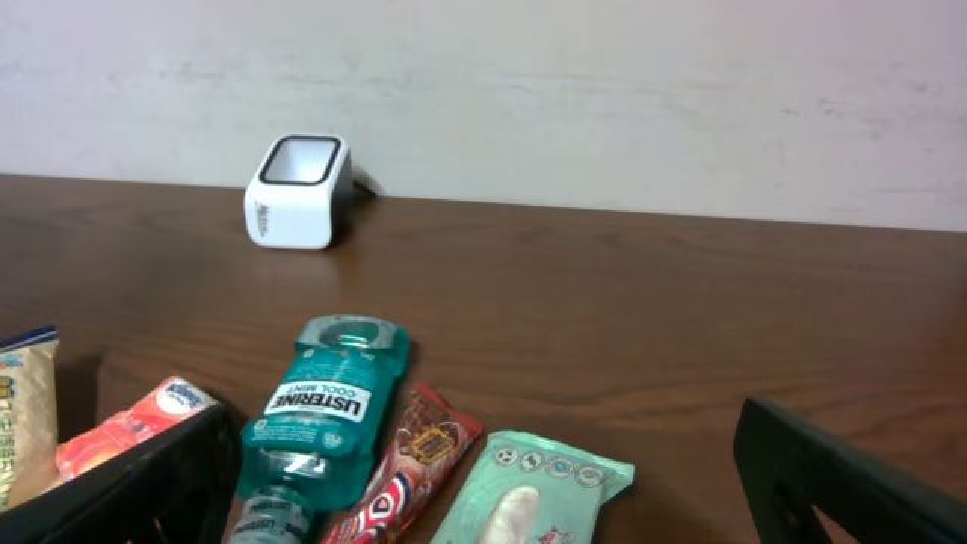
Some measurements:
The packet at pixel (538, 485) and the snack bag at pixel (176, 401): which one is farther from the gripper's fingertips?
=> The snack bag
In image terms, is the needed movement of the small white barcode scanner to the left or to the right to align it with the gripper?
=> Right
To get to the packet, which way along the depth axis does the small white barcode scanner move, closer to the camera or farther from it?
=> Closer
